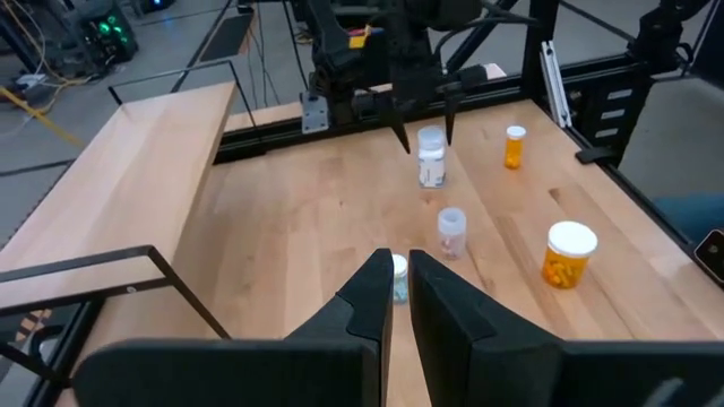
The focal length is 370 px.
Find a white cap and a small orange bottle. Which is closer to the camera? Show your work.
White cap: at (571, 236), depth ≈ 37.1 cm
Small orange bottle: at (516, 131), depth ≈ 52.5 cm
Depths: 37.1 < 52.5
Closer: white cap
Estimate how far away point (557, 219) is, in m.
0.47
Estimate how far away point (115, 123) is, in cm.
54.8
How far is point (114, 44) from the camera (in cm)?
389.2
